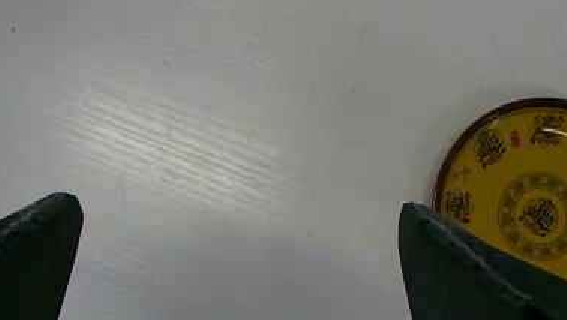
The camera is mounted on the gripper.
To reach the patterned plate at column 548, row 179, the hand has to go right.
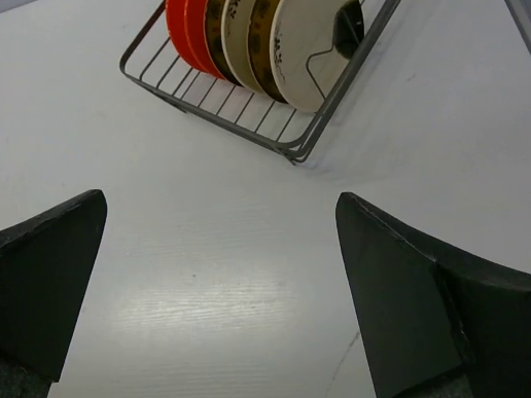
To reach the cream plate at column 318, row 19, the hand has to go right.
